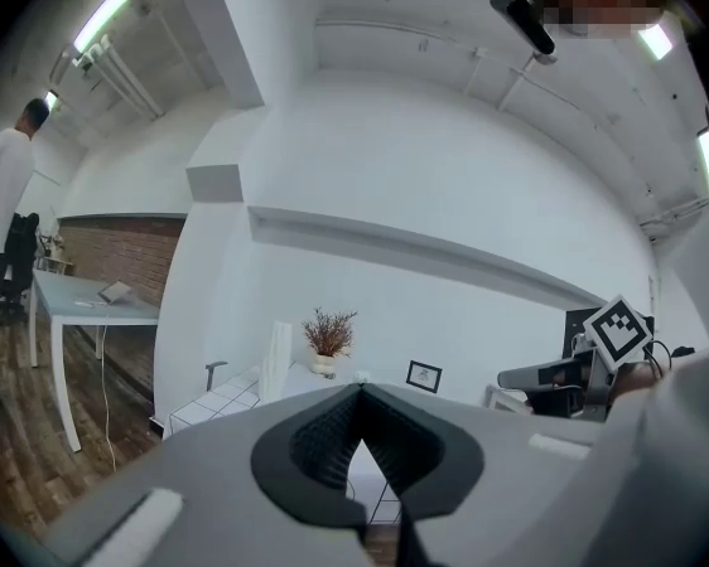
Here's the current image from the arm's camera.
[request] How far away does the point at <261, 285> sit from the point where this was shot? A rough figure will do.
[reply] The camera is 103 centimetres from the point at <261, 285>.
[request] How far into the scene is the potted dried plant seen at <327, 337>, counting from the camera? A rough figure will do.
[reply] That's 73 centimetres.
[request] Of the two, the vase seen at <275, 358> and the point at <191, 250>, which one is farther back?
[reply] Farther: the point at <191, 250>
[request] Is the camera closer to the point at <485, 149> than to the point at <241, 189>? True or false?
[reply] False.
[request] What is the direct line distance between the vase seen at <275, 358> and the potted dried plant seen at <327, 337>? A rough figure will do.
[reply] It's about 32 centimetres.
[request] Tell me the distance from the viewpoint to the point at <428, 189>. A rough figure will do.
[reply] Roughly 95 centimetres from the viewpoint.
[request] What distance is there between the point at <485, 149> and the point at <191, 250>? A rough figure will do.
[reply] Around 198 centimetres.
